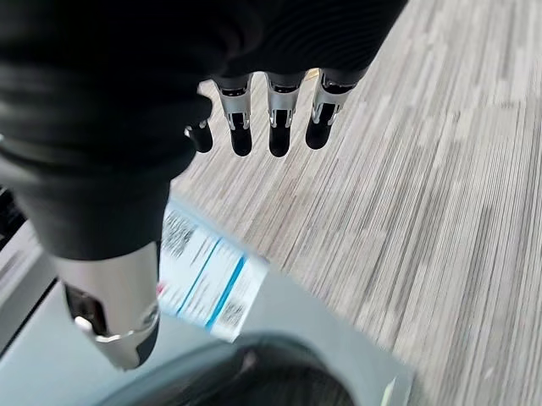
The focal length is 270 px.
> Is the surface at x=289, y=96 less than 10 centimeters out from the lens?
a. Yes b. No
b
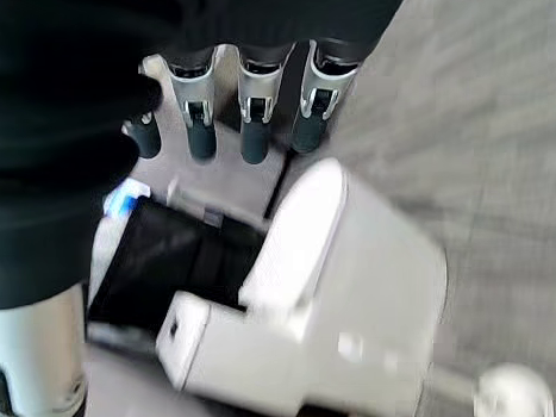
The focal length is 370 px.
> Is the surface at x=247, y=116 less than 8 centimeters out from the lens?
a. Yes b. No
b
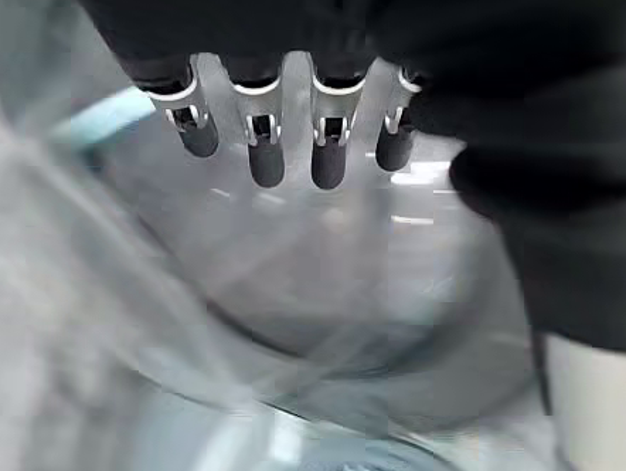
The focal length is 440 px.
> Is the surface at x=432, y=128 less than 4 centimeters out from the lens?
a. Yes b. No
b
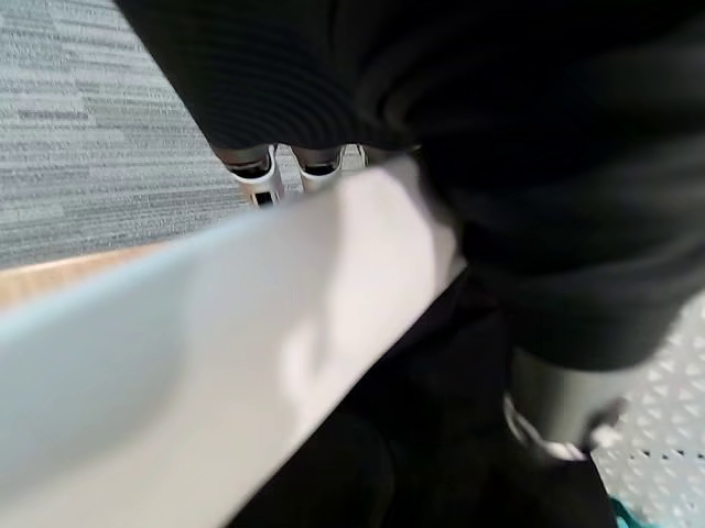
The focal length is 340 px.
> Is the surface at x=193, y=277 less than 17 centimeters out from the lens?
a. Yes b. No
a
